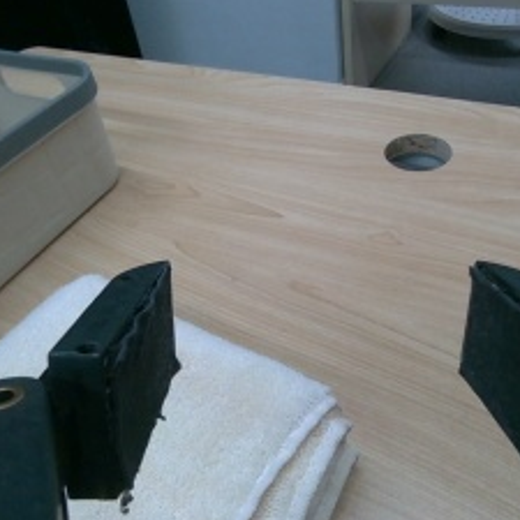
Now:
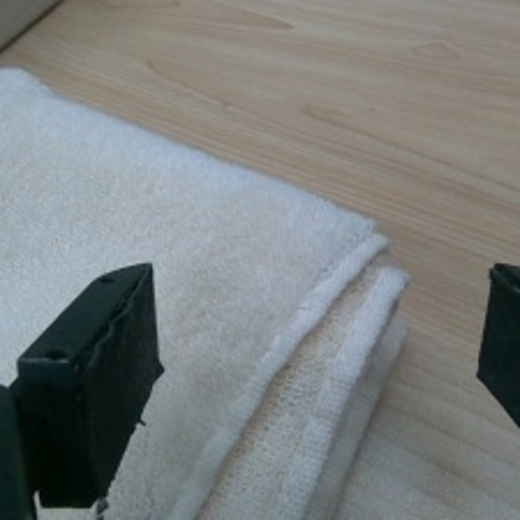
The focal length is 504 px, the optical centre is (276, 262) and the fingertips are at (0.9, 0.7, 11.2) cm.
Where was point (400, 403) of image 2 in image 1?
[353, 509]
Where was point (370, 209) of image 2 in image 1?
[336, 363]
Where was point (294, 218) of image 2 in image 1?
[277, 389]
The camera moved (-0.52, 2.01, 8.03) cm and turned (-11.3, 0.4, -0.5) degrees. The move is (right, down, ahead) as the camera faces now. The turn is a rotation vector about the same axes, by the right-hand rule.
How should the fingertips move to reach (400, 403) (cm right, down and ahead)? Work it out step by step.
In image 1: (353, 509)
Lens distortion: small
With the camera's turn undone = (353, 509) rotated by (11.3, -0.4, 0.5) degrees = (342, 396)
Parallax in x = 342 − 400 = -58 px
Pixels from centre = 342 − 276 = 66 px
Depth = (focal length × move right − pixels from centre × move ahead) ÷ parallax = (504 × (-0.52) − 66 × 8.03) ÷ (-58) = (-262.08 − 529.98) ÷ (-58) = -792.06 ÷ (-58) = 13.7 cm
Right of the camera = (x − centre x) × depth ÷ focal length = (400 − 276) × 13.7 ÷ 504 = 3.4 cm
Down from the camera = (y − centre y) × depth ÷ focal length = (403 − 262) × 13.7 ÷ 504 = 3.8 cm
From the fingertips = (right, down, depth) − fingertips = (3.4, 3.8, 13.7) − (0.9, 0.7, 11.2) = (2.5, 3.1, 2.5) cm
If I closed now, would that point be between the fingertips? no
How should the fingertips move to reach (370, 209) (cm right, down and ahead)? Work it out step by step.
In image 1: (336, 363)
Lens distortion: small
With the camera's turn undone = (336, 363) rotated by (11.3, -0.4, 0.5) degrees = (331, 263)
Parallax in y = 263 − 209 = 54 px
Pixels from centre = 263 − 262 = 1 px
Depth = (focal length × move down − pixels from centre × move ahead) ÷ parallax = (504 × 2.01 − 1 × 8.03) ÷ 54 = (1013.04 − 8.03) ÷ 54 = 1005.01 ÷ 54 = 18.6 cm
Right of the camera = (x − centre x) × depth ÷ focal length = (370 − 276) × 18.6 ÷ 504 = 3.5 cm
Down from the camera = (y − centre y) × depth ÷ focal length = (209 − 262) × 18.6 ÷ 504 = -2.0 cm
From the fingertips = (right, down, depth) − fingertips = (3.5, -2.0, 18.6) − (0.9, 0.7, 11.2) = (2.6, -2.7, 7.4) cm
If I closed now, would that point be between the fingertips? no
